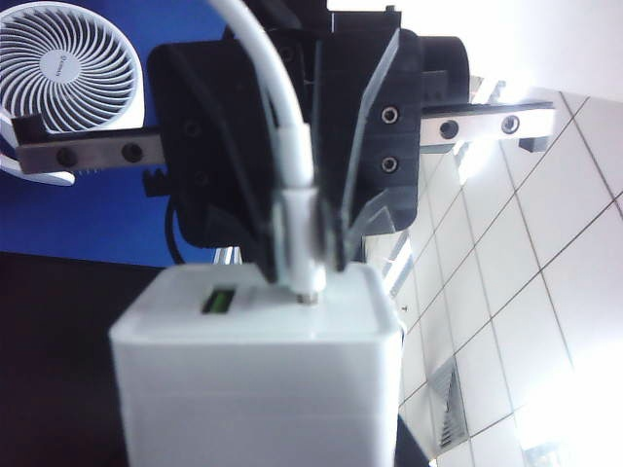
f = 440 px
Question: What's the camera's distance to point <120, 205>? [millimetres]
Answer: 737 mm

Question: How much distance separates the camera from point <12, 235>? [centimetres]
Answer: 68.0 cm

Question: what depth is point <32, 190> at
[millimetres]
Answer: 726 mm

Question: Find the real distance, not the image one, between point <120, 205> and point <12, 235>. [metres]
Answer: 0.159 m

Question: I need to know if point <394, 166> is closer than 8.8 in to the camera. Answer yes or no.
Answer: Yes

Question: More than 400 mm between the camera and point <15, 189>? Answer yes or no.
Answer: Yes

